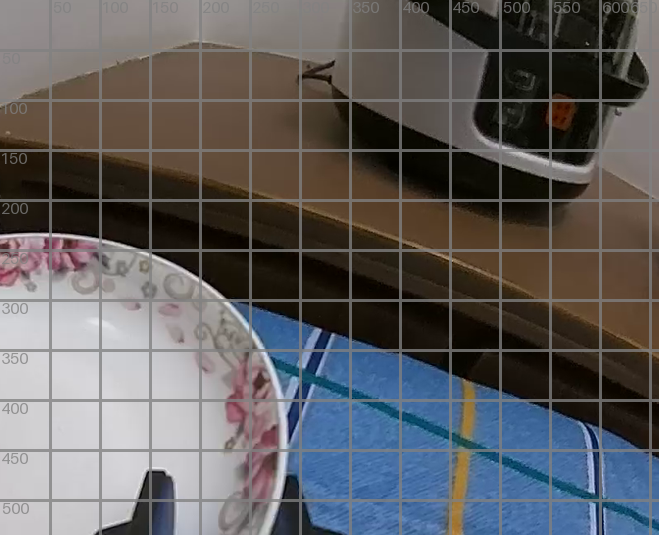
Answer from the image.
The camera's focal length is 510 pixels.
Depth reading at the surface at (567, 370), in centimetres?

Looks like 26.9 centimetres.

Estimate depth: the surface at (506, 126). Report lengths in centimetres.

28.2 centimetres, roughly.

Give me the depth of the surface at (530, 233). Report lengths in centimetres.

31.8 centimetres or so.

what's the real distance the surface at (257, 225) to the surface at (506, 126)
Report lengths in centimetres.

I get 15.9 centimetres.

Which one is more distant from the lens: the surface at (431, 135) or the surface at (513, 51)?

Probably the surface at (431, 135).

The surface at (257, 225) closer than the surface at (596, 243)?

Yes.

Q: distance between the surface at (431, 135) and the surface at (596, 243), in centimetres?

They're about 16.0 centimetres apart.

